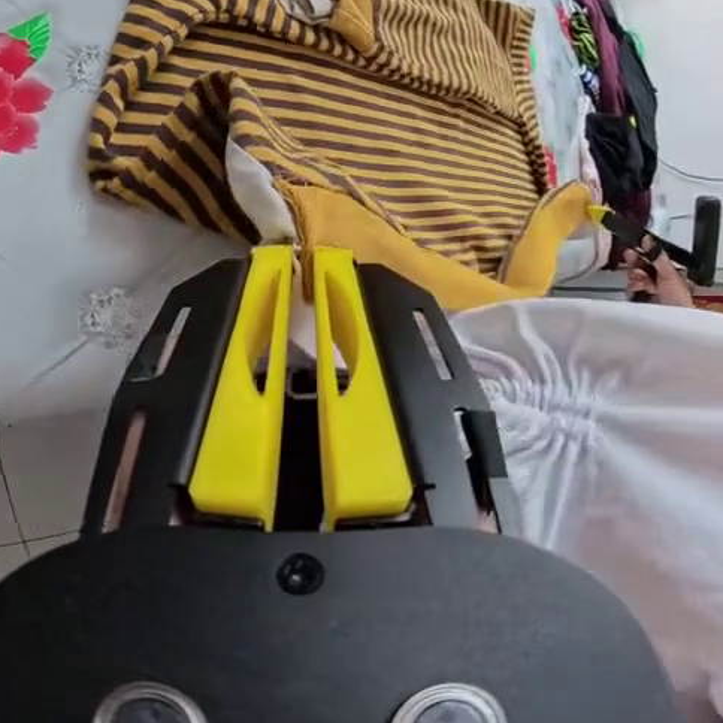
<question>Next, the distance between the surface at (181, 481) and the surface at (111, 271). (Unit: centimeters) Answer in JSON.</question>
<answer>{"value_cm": 18.2}</answer>
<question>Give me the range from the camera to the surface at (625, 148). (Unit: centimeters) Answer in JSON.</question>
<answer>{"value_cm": 86.2}</answer>
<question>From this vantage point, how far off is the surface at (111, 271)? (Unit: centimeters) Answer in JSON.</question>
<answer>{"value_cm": 20.0}</answer>
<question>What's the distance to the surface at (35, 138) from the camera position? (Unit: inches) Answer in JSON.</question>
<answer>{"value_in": 6.0}</answer>
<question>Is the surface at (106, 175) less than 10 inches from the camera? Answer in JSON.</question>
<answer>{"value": true}</answer>
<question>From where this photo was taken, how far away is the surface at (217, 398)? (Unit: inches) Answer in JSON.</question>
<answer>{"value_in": 3.1}</answer>
